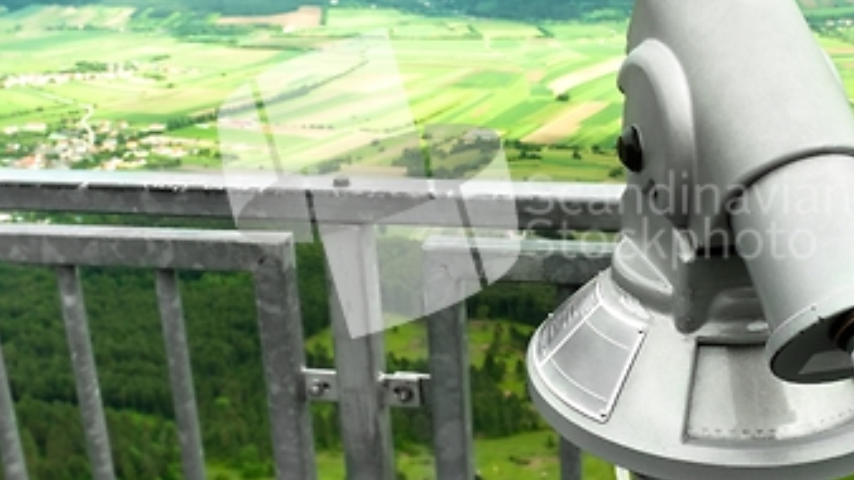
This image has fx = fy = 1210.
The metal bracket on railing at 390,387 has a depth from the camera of 1521 mm.
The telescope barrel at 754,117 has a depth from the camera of 999 mm.
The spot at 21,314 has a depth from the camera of 1624 mm.
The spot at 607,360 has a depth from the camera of 1136 mm.
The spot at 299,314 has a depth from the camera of 1515 mm.
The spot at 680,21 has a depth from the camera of 1062 mm.
